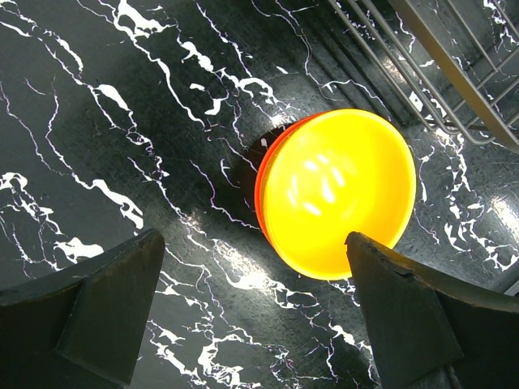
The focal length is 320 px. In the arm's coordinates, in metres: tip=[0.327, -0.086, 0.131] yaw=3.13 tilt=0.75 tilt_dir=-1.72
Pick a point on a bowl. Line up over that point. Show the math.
Bowl: at (337, 173)
Spot straight below the gripper: (240, 202)
Gap right in the image ≈ 0.070 m
Gap up in the image ≈ 0.026 m
Image right, in the arm's axes = (cos(yaw), sin(yaw)) = (cos(3.13), sin(3.13)) = (-1.000, 0.012)
Image up, in the arm's axes = (-sin(yaw), cos(yaw)) = (-0.012, -1.000)
Move = gap right × image right + gap up × image up = 0.070 × (-1.000, 0.012) + 0.026 × (-0.012, -1.000) = (-0.070, -0.025) m
Target = tip + move = (0.327, -0.086) + (-0.070, -0.025) = (0.257, -0.111) m
Distance to move = √((-0.070)² + (-0.025)²) = 0.074 m
Lined up already (within 0.02 m)? 0.074 ≥ 0.02, so no
